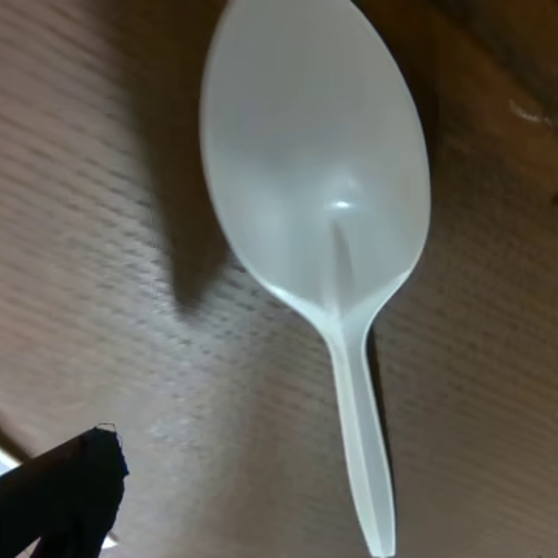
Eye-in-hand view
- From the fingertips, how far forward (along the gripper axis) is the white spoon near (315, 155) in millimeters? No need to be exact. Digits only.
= 21
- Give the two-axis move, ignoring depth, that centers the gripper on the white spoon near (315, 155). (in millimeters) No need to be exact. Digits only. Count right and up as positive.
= [-6, +52]
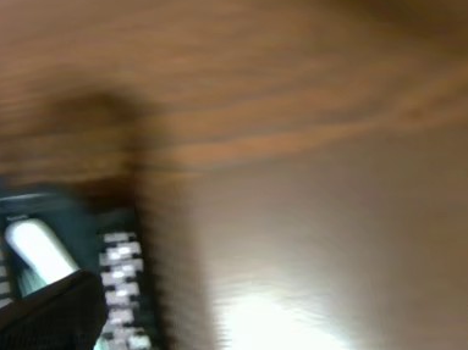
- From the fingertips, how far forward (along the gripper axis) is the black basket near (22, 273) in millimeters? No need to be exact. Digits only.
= 168
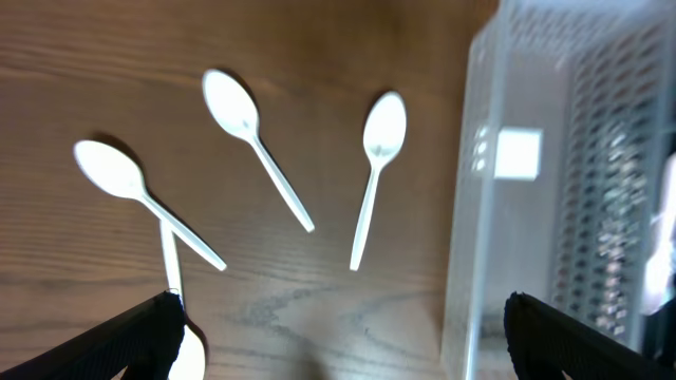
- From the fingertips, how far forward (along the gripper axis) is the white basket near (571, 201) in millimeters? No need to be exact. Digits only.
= 215
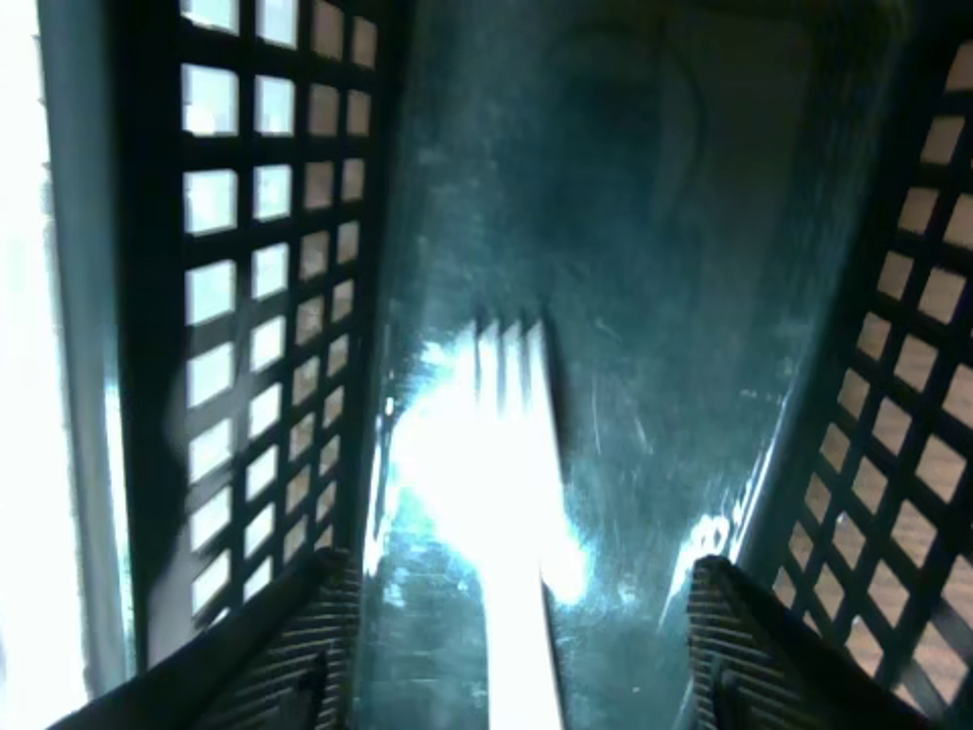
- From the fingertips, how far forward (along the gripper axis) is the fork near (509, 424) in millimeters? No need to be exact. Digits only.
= 70
